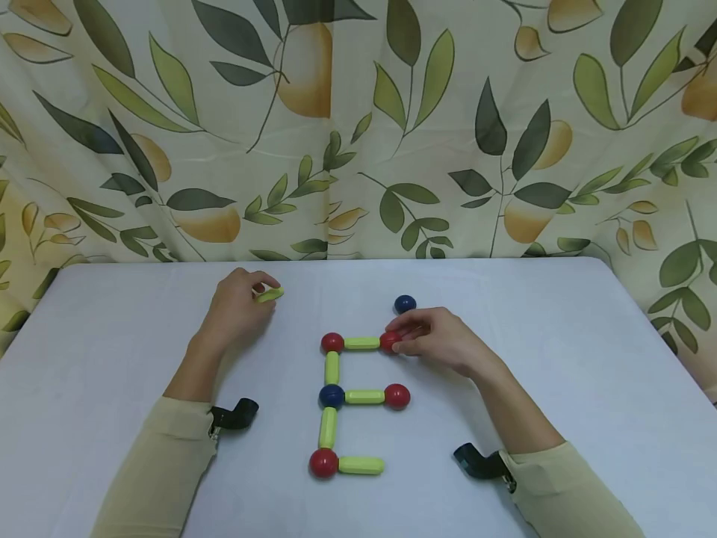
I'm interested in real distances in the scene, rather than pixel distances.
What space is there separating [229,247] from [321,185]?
0.212 m

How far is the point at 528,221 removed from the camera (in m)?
0.608

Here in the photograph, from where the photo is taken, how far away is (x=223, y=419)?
1.372ft

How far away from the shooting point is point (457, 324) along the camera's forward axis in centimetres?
46.2

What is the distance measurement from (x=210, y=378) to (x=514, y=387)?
0.344 meters

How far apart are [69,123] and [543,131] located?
0.613 metres

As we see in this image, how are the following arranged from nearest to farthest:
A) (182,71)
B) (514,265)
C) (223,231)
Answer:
(182,71) < (223,231) < (514,265)

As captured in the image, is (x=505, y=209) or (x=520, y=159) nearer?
(x=520, y=159)

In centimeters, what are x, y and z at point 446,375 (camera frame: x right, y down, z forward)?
(12.1, 16.4, 50.7)

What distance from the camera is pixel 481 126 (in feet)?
1.544

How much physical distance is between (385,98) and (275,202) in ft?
0.736

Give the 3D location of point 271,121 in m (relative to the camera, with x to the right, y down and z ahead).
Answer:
(-0.111, -0.207, 0.447)

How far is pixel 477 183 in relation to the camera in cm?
54.8

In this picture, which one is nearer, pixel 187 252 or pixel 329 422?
pixel 329 422

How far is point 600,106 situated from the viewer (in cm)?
45.7

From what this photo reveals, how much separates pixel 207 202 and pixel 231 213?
39mm

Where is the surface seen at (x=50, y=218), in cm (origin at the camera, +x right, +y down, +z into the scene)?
(-51.1, -9.3, 55.6)

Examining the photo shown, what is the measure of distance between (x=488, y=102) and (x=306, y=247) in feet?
1.200

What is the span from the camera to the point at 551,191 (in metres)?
0.559

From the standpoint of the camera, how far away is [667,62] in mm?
409

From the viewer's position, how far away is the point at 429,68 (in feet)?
1.379

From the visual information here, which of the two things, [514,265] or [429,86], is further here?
[514,265]

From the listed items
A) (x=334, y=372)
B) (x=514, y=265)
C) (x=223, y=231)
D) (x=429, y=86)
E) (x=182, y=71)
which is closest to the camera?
(x=182, y=71)
